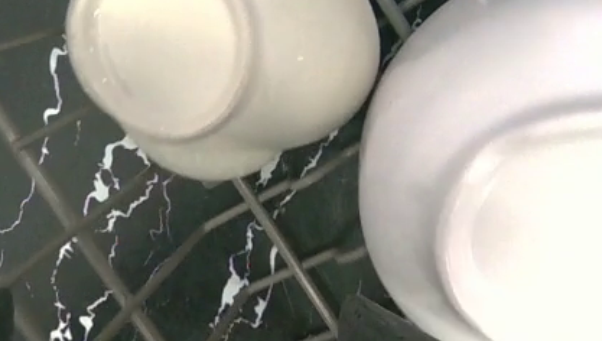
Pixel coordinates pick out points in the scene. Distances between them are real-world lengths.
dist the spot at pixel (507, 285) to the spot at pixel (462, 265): 1.0 cm.
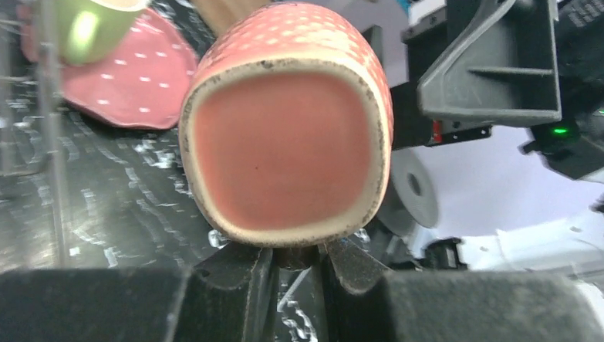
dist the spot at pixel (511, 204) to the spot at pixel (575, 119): 58.6 cm.
